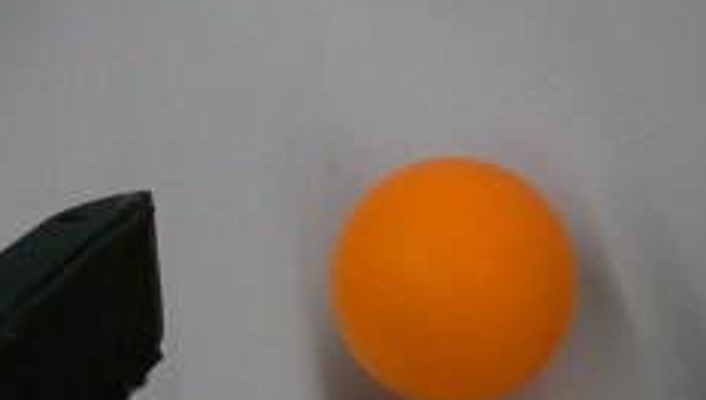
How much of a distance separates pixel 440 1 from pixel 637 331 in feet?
0.287

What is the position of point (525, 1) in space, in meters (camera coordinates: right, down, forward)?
(0.041, -0.047, 0.152)

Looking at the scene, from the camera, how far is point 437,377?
0.099 metres

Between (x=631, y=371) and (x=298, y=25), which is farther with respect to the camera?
(x=298, y=25)

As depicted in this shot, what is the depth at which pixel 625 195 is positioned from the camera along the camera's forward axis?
0.131 m

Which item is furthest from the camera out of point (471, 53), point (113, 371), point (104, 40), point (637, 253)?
point (104, 40)

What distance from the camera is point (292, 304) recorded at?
0.136 meters

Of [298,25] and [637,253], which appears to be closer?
[637,253]

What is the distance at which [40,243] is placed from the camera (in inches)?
2.79

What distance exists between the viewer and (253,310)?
138mm

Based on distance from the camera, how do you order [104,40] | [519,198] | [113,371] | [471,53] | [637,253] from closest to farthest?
1. [113,371]
2. [519,198]
3. [637,253]
4. [471,53]
5. [104,40]

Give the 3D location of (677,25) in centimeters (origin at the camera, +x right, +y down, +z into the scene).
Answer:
(7.4, -4.0, 14.2)

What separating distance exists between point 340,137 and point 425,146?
0.063 feet

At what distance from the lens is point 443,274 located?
0.308 feet

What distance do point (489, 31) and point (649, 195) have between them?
0.052 m

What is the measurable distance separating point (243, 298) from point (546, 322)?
66 millimetres

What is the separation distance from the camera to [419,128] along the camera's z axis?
145 millimetres

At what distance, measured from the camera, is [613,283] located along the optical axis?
0.125 metres

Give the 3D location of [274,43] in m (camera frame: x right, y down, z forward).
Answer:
(-0.019, -0.038, 0.161)

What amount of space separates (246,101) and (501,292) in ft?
0.283

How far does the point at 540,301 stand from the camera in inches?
3.79

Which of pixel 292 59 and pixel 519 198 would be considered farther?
pixel 292 59

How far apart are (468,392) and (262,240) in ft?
0.195
